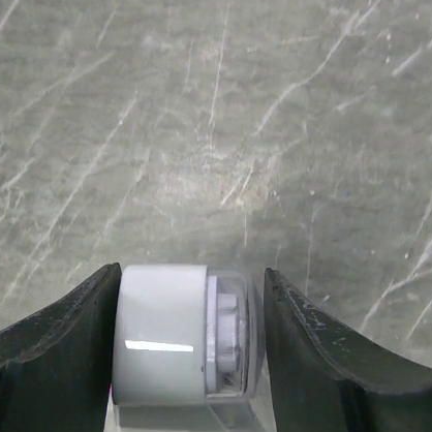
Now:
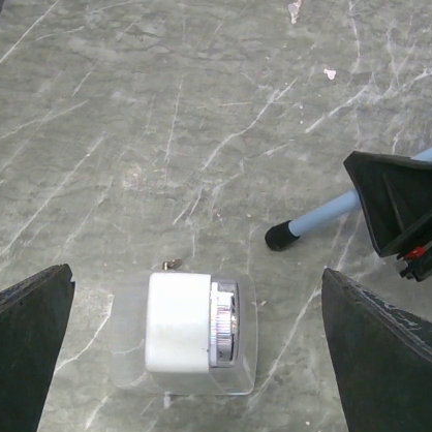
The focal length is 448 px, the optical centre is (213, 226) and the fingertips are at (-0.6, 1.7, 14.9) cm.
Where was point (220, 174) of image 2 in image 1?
[277, 139]
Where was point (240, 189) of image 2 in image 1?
[302, 159]
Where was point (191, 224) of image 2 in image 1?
[242, 205]
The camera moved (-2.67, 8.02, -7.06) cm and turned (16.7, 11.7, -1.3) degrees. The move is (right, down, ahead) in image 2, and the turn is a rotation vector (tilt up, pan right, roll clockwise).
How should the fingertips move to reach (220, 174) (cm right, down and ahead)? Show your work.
In image 1: (277, 139)
Lens distortion: small
With the camera's turn undone = (277, 139) rotated by (-16.7, -11.7, 1.3) degrees = (185, 272)
Disparity in y = 272 - 174 = 98 px
Pixels from centre = 272 - 226 = 46 px
Depth = (focal length * move down - pixels from centre * move ahead) / disparity = (448 * 8.02 - 46 * (-7.06)) / 98 = (3592.96 - (-324.76)) / 98 = 3917.72 / 98 = 40.0 cm
Right of the camera = (x - centre x) * depth / focal length = (220 - 213) * 40.0 / 448 = 0.6 cm
Down from the camera = (y - centre y) * depth / focal length = (174 - 226) * 40.0 / 448 = -4.6 cm
Offset = (right, down, depth) - fingertips = (0.6, -4.6, 40.0) - (-0.6, 1.7, 14.9) = (1.2, -6.3, 25.1) cm
Would the fingertips close on that exact spot? no
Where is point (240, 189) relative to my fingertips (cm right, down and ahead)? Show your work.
In image 1: (302, 159)
Lens distortion: small
With the camera's turn undone = (302, 159) rotated by (-16.7, -11.7, 1.3) degrees = (209, 292)
Disparity in y = 292 - 189 = 103 px
Pixels from centre = 292 - 226 = 66 px
Depth = (focal length * move down - pixels from centre * move ahead) / disparity = (448 * 8.02 - 66 * (-7.06)) / 103 = (3592.96 - (-465.96)) / 103 = 4058.92 / 103 = 39.4 cm
Right of the camera = (x - centre x) * depth / focal length = (240 - 213) * 39.4 / 448 = 2.4 cm
Down from the camera = (y - centre y) * depth / focal length = (189 - 226) * 39.4 / 448 = -3.3 cm
Offset = (right, down, depth) - fingertips = (2.4, -3.3, 39.4) - (-0.6, 1.7, 14.9) = (3.0, -5.0, 24.5) cm
Would the fingertips close on that exact spot? no
